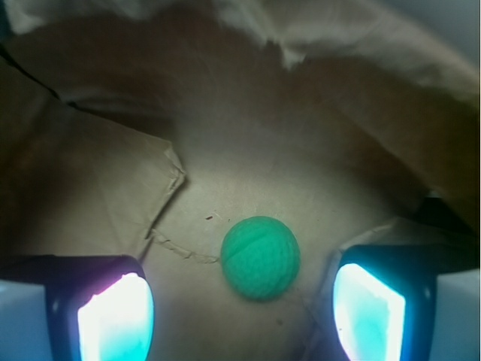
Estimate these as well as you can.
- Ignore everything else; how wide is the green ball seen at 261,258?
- About 45 mm.
